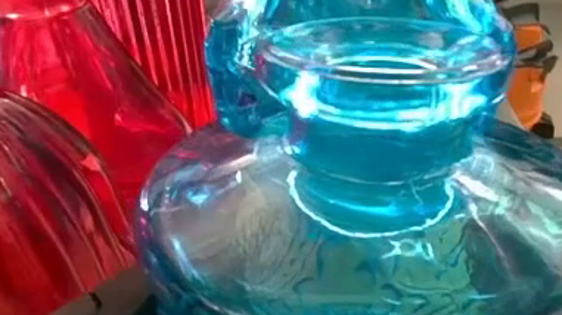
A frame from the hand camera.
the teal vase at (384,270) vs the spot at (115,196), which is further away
The spot at (115,196)
